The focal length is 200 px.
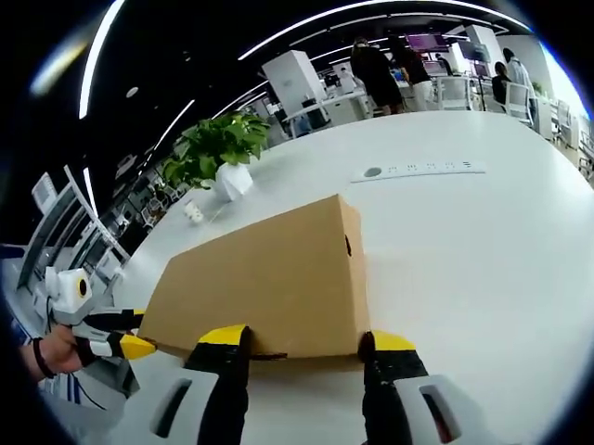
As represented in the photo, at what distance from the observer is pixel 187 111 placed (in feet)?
13.878

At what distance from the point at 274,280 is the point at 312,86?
18.492 ft

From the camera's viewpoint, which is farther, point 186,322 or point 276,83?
point 276,83

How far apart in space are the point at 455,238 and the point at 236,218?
1.615 feet

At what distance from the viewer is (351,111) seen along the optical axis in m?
2.442

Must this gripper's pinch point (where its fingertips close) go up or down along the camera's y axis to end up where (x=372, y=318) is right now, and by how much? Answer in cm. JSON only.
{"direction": "down", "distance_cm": 2.7}

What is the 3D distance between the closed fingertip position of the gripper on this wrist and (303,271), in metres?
0.035

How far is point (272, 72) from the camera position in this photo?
3880 millimetres

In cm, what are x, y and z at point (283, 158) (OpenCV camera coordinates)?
(-8.7, -32.8, 76.1)

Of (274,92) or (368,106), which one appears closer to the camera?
(368,106)

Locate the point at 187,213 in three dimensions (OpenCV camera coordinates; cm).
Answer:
(-42.9, -9.0, 62.1)

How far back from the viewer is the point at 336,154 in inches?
21.68

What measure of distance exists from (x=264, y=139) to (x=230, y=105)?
19.457 feet

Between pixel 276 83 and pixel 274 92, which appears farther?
pixel 274 92

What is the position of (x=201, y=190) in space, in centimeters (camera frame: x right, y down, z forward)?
(-67.9, -31.6, 114.4)

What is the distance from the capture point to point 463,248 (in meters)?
0.178

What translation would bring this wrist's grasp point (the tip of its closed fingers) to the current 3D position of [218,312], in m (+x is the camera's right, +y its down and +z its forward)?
(-0.080, 0.004, 0.010)

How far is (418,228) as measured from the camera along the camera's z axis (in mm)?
233

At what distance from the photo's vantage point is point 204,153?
483mm

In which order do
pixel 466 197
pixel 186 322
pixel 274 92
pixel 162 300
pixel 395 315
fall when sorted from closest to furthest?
pixel 186 322 < pixel 395 315 < pixel 162 300 < pixel 466 197 < pixel 274 92

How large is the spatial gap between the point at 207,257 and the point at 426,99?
9.126 feet

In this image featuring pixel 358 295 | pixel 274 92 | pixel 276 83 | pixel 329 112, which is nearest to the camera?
pixel 358 295

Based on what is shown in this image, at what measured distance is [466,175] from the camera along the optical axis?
10.01 inches

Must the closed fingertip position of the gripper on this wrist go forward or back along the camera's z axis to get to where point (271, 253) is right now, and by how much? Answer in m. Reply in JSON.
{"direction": "forward", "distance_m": 0.032}

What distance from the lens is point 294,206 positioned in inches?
16.33

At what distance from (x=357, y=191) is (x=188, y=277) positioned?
315 mm

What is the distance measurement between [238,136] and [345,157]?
0.304m
